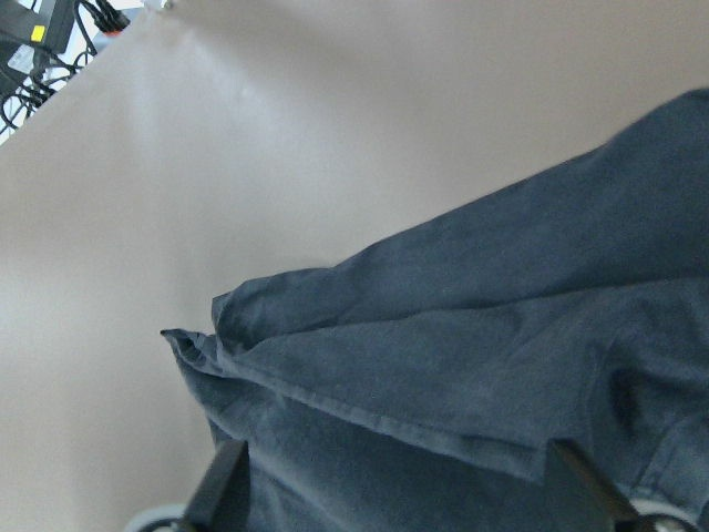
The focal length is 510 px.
pixel (451, 75) → pixel (540, 200) length (cm):
10.6
camera-nearest of pixel (366, 477) and pixel (308, 213):
pixel (366, 477)
pixel (491, 302) ↔ pixel (366, 477) distance (cm):
11.4
closer one (pixel (362, 91), pixel (491, 302)):
pixel (491, 302)
